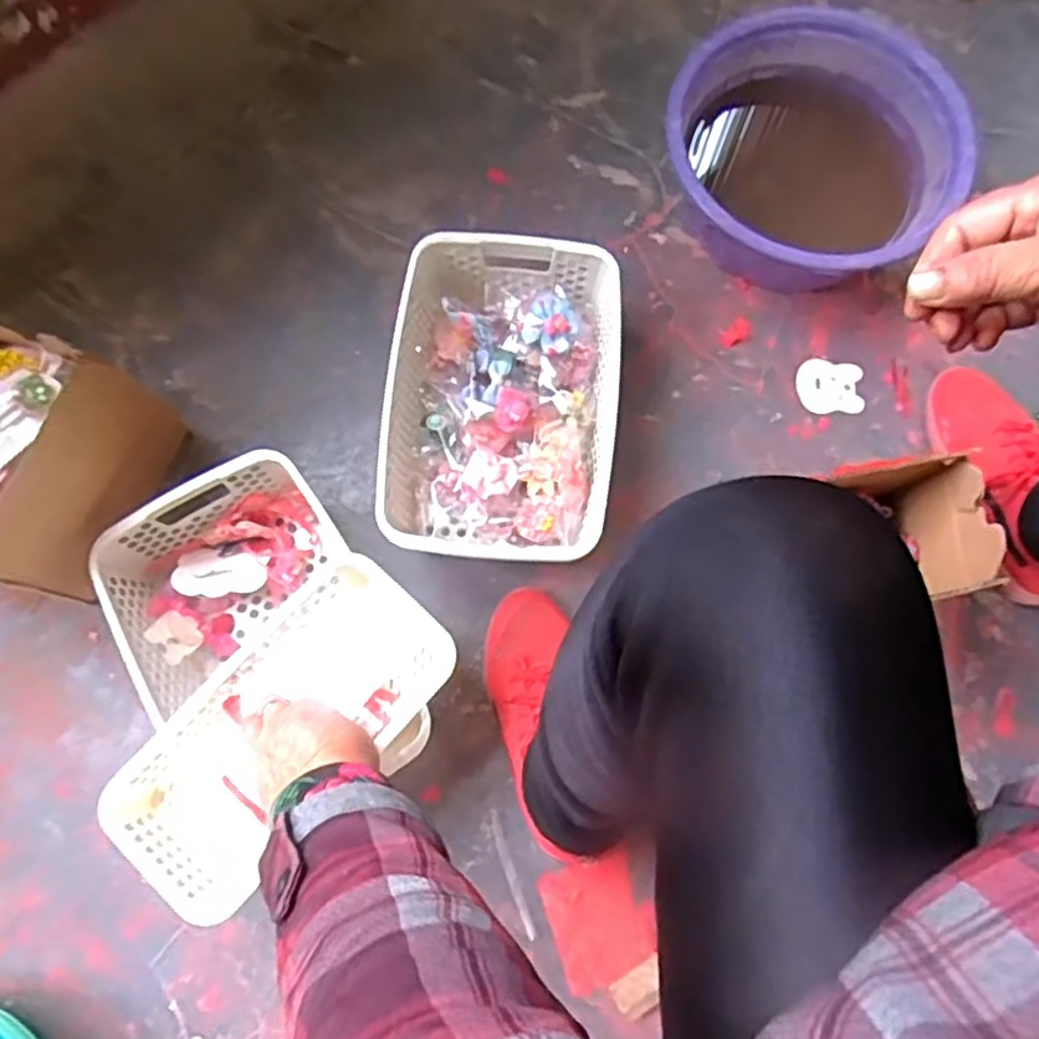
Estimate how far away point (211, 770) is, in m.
0.56
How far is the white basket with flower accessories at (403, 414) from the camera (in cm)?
71.2
